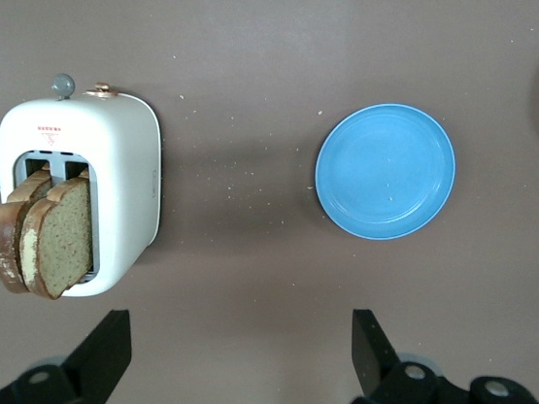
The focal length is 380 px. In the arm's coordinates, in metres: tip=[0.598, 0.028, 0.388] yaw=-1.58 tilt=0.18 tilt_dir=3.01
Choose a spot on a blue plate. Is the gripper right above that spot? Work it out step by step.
Blue plate: at (385, 170)
Where the gripper would land: (264, 145)
Gap right in the picture ≈ 0.174 m
Gap up in the picture ≈ -0.039 m
Picture right, in the arm's axes = (cos(yaw), sin(yaw)) = (cos(-1.58), sin(-1.58)) = (-0.009, -1.000)
Picture up, in the arm's axes = (-sin(yaw), cos(yaw)) = (1.000, -0.009)
Move = gap right · picture right + gap up · picture up = 0.174 · (-0.009, -1.000) + (-0.039) · (1.000, -0.009) = (-0.041, -0.174) m
Goal = tip + move = (0.598, 0.028) + (-0.041, -0.174) = (0.557, -0.146) m
Length of the move = √((-0.041)² + (-0.174)²) = 0.179 m
Lined up (within 0.02 m)? 0.179 ≥ 0.02, so no
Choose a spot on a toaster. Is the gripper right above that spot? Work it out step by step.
Toaster: at (102, 131)
Where the gripper would land: (264, 145)
Gap right in the picture ≈ -0.162 m
Gap up in the picture ≈ 0.049 m
Picture right, in the arm's axes = (cos(yaw), sin(yaw)) = (cos(-1.58), sin(-1.58)) = (-0.009, -1.000)
Picture up, in the arm's axes = (-sin(yaw), cos(yaw)) = (1.000, -0.009)
Move = gap right · picture right + gap up · picture up = -0.162 · (-0.009, -1.000) + 0.049 · (1.000, -0.009) = (0.050, 0.162) m
Goal = tip + move = (0.598, 0.028) + (0.050, 0.162) = (0.648, 0.190) m
Length of the move = √(0.050² + 0.162²) = 0.170 m
Lined up (within 0.02 m)? 0.170 ≥ 0.02, so no
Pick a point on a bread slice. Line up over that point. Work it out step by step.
Bread slice: at (9, 215)
Where the gripper would land: (264, 145)
Gap right in the picture ≈ -0.229 m
Gap up in the picture ≈ -0.017 m
Picture right, in the arm's axes = (cos(yaw), sin(yaw)) = (cos(-1.58), sin(-1.58)) = (-0.009, -1.000)
Picture up, in the arm's axes = (-sin(yaw), cos(yaw)) = (1.000, -0.009)
Move = gap right · picture right + gap up · picture up = -0.229 · (-0.009, -1.000) + (-0.017) · (1.000, -0.009) = (-0.015, 0.229) m
Goal = tip + move = (0.598, 0.028) + (-0.015, 0.229) = (0.583, 0.257) m
Length of the move = √((-0.015)² + 0.229²) = 0.229 m
Lined up before moving (within 0.02 m)? 0.229 ≥ 0.02, so no
